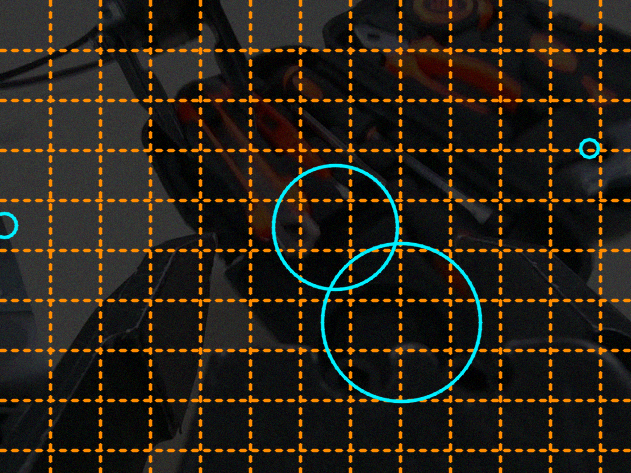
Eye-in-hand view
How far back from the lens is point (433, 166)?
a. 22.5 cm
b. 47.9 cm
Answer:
a
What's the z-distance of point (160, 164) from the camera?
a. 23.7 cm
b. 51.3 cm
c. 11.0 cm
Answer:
a
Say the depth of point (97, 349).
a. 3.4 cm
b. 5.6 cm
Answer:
b
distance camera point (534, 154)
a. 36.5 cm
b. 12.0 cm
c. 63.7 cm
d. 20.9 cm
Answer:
d
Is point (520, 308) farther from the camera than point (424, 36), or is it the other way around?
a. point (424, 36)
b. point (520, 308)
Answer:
a
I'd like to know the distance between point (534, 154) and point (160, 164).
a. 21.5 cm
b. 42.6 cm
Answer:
a
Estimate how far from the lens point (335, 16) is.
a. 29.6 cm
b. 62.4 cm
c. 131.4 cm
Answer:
a
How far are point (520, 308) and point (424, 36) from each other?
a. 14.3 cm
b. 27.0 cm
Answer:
b
